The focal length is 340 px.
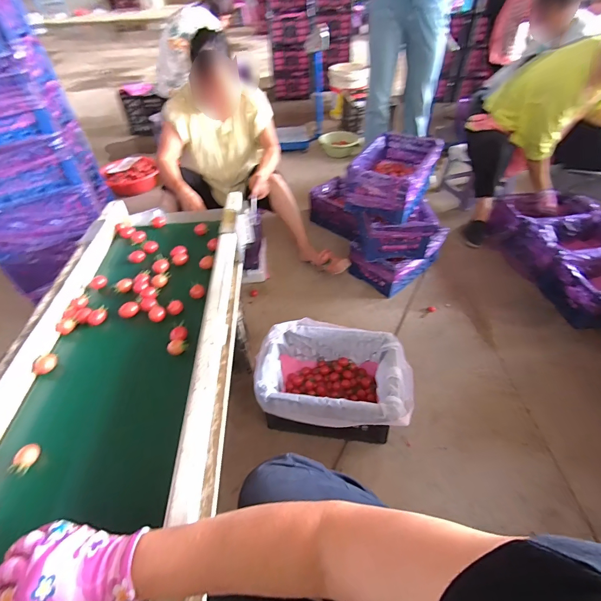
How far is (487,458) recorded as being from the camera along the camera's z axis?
3.119ft

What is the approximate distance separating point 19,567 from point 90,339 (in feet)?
1.36

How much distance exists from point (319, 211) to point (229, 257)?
1.09 m

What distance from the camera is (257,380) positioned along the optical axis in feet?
3.04

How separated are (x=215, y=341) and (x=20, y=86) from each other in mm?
979

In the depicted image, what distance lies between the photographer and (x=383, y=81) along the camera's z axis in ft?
5.56

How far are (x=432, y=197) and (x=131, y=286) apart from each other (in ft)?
6.76

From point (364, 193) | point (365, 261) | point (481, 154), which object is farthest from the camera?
point (481, 154)

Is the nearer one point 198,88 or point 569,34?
point 198,88

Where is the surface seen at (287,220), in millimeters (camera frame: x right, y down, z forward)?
(-60, -364, 1530)

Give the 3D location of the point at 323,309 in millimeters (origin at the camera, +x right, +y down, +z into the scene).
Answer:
(97, 38, 1419)

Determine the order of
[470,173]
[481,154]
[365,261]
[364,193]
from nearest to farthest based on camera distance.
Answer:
[364,193] < [365,261] < [481,154] < [470,173]

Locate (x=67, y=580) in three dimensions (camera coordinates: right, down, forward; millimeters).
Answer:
(-229, 275, 332)

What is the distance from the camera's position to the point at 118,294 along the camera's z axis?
0.74 meters

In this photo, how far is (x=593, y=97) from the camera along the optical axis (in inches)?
56.90

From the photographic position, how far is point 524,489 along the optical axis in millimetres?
893

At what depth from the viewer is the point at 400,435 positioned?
1007 millimetres

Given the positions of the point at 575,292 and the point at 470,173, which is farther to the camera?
the point at 470,173

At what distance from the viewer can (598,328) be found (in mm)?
1234

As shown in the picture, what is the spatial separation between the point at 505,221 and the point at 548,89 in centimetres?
56.2

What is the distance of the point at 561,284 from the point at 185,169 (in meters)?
1.68

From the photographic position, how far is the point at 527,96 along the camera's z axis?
4.560 ft
